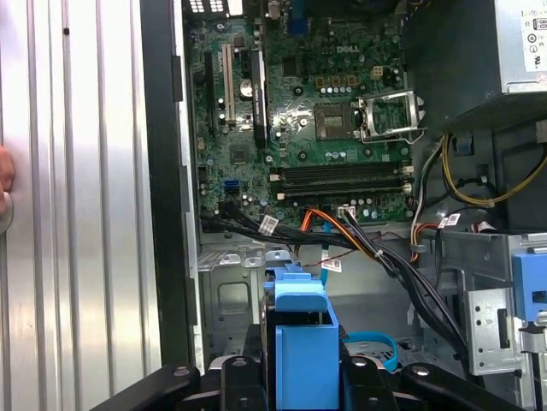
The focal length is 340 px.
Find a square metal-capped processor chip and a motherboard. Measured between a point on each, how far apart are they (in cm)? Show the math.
Square metal-capped processor chip: at (335, 124), depth ≈ 39.3 cm
Motherboard: at (282, 149), depth ≈ 39.2 cm
Difference in the image plane ≈ 6.8 cm
Depth difference = 39.3 - 39.2 = 0.1 cm
Total distance = √(difference in the image plane² + depth difference²) = √(6.8² + 0.1²) = 6.8 cm
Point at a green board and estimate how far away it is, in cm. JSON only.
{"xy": [320, 68], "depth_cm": 39.6}
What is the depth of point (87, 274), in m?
0.402
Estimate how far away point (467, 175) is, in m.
0.404
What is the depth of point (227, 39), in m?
0.395
